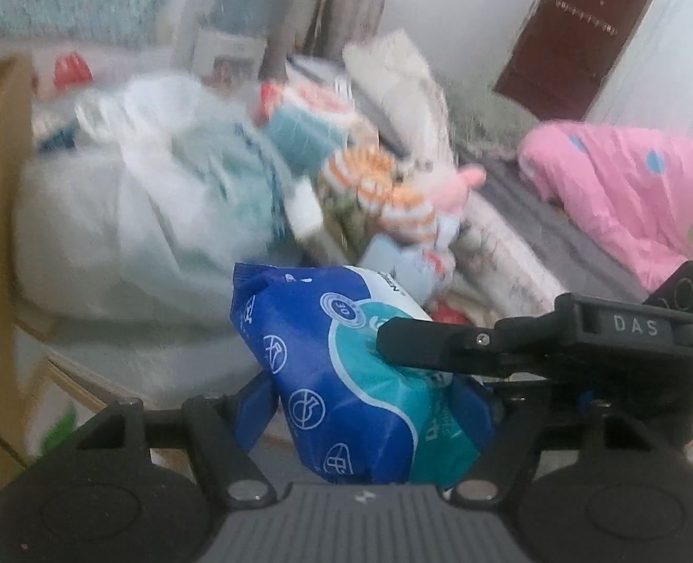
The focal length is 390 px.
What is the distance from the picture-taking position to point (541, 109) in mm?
2395

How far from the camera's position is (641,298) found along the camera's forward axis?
0.501 m

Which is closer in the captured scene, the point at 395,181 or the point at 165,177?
the point at 165,177

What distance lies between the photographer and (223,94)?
0.567 m

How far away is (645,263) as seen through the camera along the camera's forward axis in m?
0.557

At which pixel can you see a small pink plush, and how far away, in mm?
(463, 181), 369 mm

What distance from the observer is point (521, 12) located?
220.3 cm

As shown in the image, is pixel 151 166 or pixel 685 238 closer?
pixel 151 166

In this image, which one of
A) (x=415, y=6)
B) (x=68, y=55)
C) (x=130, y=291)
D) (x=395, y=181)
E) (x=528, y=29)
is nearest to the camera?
(x=130, y=291)

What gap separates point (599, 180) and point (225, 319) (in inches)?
27.67

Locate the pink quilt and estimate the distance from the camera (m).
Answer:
[672,207], 0.545 m

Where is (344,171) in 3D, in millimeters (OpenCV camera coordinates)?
(-2, -96, 331)

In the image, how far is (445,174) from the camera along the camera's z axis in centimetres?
36.3

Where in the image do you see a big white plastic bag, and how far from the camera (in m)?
(151, 203), 0.209 m

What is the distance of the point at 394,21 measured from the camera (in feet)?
6.165

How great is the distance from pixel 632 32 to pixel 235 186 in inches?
114.36

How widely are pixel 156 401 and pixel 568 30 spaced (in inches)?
123.45

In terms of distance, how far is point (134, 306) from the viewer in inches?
8.49

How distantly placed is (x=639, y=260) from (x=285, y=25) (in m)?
1.735

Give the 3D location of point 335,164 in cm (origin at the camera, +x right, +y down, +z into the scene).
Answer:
(-1.1, -10.3, 33.3)
